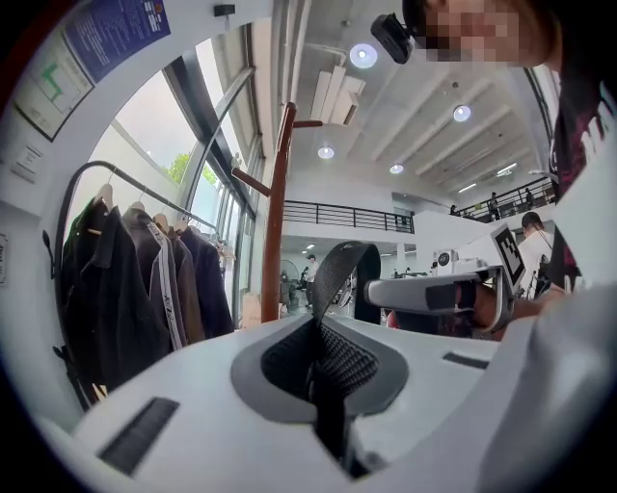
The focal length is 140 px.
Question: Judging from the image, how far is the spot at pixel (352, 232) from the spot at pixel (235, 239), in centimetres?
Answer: The spot at pixel (352, 232) and the spot at pixel (235, 239) are 407 centimeters apart.

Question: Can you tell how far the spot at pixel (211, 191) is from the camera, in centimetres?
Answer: From the viewpoint of this photo, the spot at pixel (211, 191) is 153 centimeters away.

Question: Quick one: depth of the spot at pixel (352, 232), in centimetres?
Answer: The camera is separated from the spot at pixel (352, 232) by 531 centimeters.

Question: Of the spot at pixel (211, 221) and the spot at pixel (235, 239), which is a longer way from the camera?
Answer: Between the spot at pixel (211, 221) and the spot at pixel (235, 239), the one lying at greater depth is the spot at pixel (235, 239).

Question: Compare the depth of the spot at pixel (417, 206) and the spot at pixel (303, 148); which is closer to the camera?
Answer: The nearer to the camera, of the spot at pixel (417, 206) and the spot at pixel (303, 148), is the spot at pixel (303, 148).

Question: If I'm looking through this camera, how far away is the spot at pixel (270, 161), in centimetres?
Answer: The spot at pixel (270, 161) sits 404 centimeters from the camera.

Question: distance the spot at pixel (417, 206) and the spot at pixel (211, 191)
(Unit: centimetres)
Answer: The distance separating the spot at pixel (417, 206) and the spot at pixel (211, 191) is roughly 795 centimeters.

